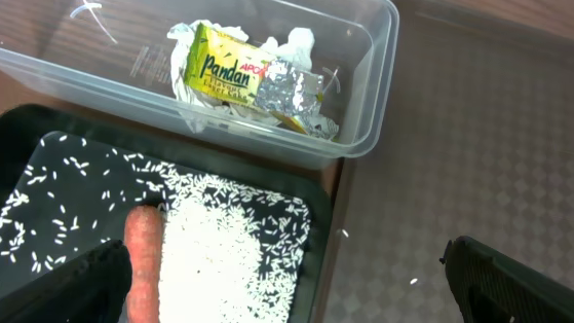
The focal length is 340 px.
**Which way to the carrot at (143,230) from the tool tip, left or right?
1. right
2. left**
2

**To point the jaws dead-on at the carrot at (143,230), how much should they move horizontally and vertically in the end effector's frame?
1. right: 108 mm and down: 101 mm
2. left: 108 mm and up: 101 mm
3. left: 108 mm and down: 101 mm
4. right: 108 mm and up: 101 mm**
3

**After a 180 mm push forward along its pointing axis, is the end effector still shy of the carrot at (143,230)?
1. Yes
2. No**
2

